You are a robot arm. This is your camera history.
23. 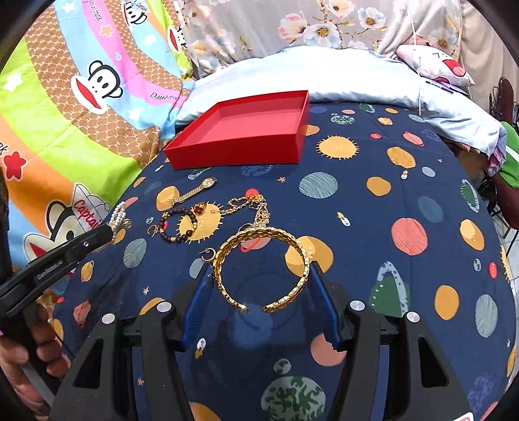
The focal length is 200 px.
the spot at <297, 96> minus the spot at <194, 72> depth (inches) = -19.7
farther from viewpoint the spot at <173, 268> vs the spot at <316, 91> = spot at <316, 91>
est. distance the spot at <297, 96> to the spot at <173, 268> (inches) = 17.0
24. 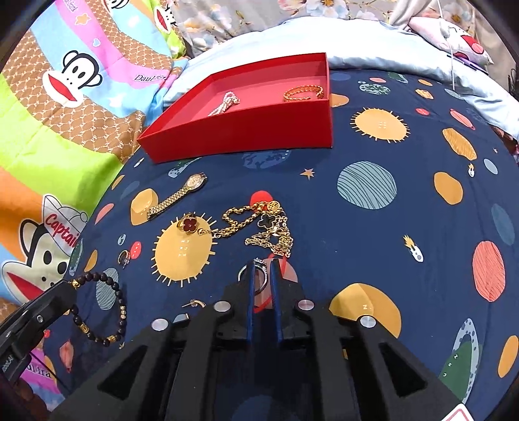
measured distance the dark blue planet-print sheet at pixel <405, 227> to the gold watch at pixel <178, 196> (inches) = 8.1
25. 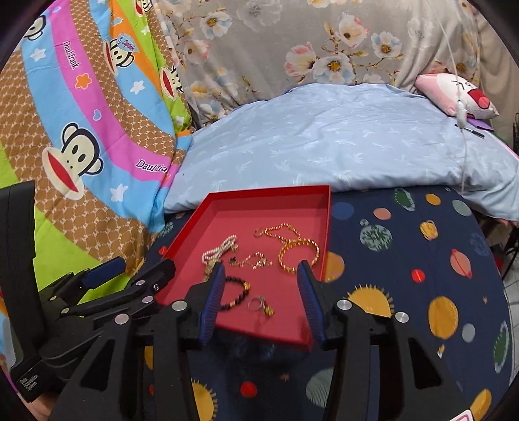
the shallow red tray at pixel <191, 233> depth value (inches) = 13.9
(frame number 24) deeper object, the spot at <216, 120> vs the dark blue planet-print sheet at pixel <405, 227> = spot at <216, 120>
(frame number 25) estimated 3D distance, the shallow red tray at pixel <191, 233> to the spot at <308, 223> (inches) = 8.2
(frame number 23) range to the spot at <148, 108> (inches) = 20.0
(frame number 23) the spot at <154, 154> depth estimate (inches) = 17.9
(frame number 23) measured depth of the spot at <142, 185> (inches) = 14.3
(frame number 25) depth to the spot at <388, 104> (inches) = 24.6
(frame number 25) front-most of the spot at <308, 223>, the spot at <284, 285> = spot at <284, 285>
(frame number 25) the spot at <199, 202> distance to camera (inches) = 16.8
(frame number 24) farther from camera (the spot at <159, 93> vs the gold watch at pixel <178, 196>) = spot at <159, 93>
